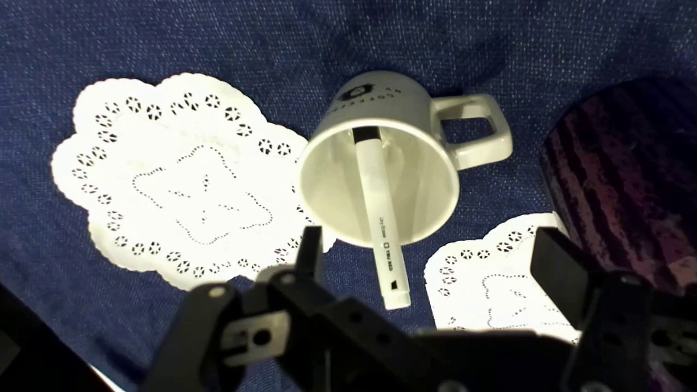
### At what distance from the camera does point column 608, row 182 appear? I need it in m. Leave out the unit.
0.22

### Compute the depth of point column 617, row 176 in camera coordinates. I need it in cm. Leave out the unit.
22

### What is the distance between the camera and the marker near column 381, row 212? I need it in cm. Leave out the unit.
25

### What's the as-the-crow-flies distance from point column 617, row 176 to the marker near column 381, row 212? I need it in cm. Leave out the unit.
13

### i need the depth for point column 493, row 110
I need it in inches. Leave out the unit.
9

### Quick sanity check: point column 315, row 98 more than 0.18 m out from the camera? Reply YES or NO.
YES

